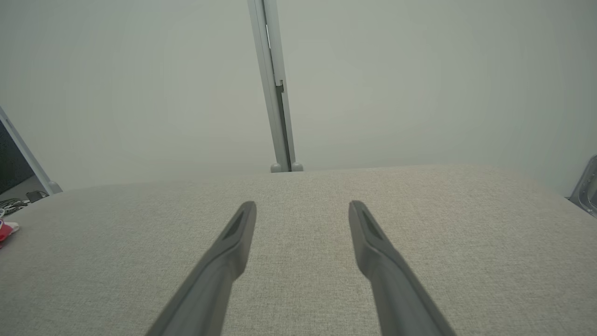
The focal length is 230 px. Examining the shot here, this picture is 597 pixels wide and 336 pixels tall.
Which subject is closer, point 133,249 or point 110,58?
point 133,249

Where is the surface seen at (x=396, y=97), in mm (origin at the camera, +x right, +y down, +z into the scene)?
(279, -254, 648)

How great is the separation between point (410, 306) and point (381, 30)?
68.6cm

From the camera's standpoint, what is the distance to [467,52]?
571 millimetres

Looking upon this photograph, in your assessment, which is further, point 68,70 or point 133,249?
point 68,70

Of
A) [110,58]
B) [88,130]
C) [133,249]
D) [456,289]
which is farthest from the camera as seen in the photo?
[88,130]

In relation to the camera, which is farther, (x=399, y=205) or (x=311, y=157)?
(x=311, y=157)

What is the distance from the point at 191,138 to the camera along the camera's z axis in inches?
30.88

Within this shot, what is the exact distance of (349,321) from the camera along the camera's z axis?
0.194 m

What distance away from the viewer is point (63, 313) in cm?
22.7

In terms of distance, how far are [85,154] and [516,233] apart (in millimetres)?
1230

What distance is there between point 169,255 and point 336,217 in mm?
214

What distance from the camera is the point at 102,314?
22.2 centimetres

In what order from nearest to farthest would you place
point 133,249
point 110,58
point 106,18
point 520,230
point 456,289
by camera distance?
point 456,289
point 520,230
point 133,249
point 106,18
point 110,58

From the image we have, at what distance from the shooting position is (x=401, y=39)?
1.884ft

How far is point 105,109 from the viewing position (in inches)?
29.71

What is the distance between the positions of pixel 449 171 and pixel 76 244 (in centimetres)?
60.0

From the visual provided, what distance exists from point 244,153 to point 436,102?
609 mm

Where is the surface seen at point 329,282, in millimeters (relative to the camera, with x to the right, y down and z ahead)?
(30, 92, 226)

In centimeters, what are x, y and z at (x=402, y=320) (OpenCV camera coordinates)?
(2.8, 3.5, 6.1)

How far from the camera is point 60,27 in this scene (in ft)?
2.062

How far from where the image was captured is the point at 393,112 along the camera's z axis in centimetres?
67.2

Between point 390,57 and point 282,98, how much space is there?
312 mm
